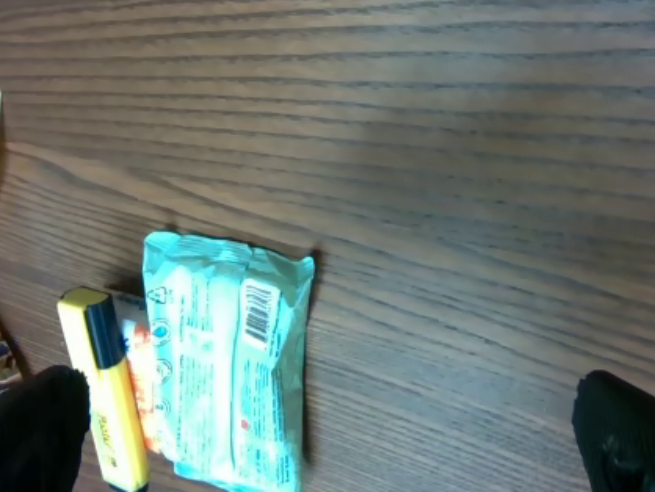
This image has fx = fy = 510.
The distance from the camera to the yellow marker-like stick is 22.2 centimeters.
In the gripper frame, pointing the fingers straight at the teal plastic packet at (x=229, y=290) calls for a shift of 4.5 centimeters left and 5.0 centimeters down.
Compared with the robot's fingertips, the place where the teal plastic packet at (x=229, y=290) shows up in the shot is higher.
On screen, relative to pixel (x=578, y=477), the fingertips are higher.
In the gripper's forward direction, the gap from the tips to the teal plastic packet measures 10.9 centimeters.
